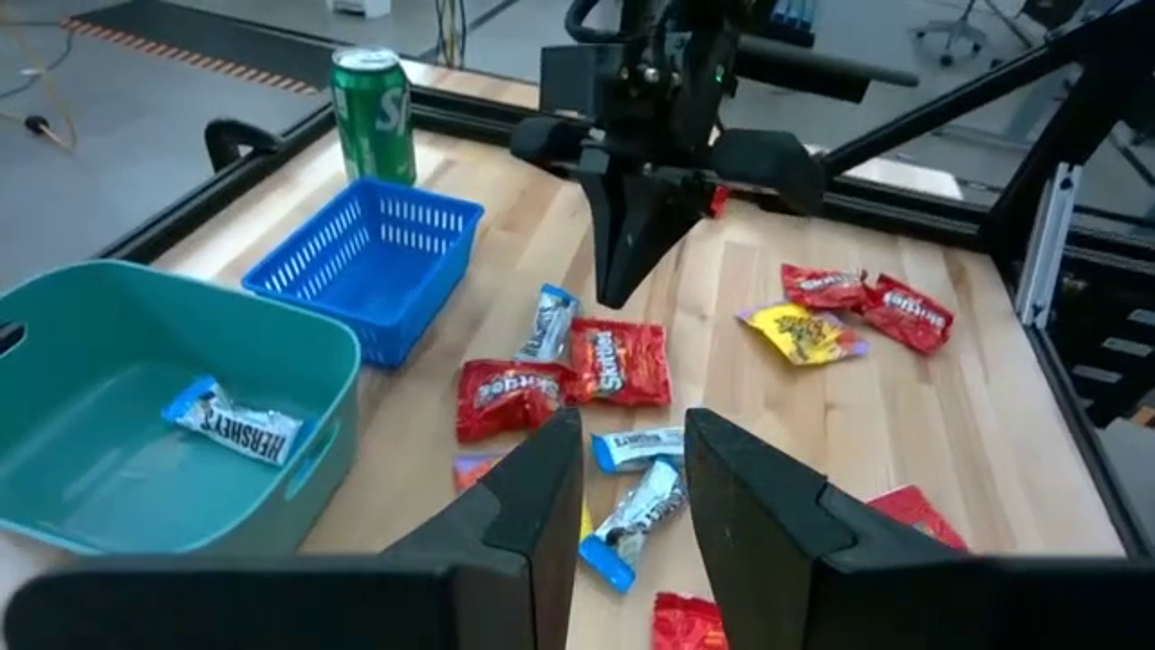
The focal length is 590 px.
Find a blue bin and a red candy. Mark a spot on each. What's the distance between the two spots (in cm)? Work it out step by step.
Blue bin: at (370, 264), depth: about 48.1 cm
Red candy: at (619, 349), depth: about 42.9 cm
Gap across the image: about 21.3 cm
Depth gap = 48.1 - 42.9 = 5.2 cm
Total distance = sqrt(gap across the image^2 + depth gap^2) = sqrt(21.3^2 + 5.2^2) = 21.9 cm
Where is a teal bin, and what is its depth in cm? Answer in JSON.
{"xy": [121, 484], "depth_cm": 32.4}
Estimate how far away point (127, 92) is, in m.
2.40
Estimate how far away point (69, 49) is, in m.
2.63
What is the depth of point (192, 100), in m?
2.42
